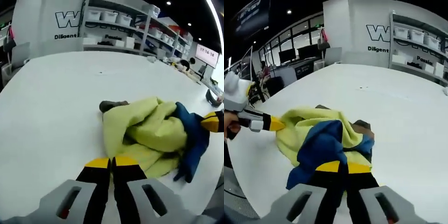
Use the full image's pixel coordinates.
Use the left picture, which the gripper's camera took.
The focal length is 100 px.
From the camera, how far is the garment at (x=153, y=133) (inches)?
about 5.1 inches
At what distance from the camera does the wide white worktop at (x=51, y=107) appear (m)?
about 0.212 metres
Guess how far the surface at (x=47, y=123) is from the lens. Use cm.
about 17.7 centimetres
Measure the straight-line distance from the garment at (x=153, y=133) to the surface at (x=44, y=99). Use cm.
about 27.6 centimetres
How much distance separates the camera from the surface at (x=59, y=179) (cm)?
about 10.9 centimetres
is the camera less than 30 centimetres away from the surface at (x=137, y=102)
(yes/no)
yes
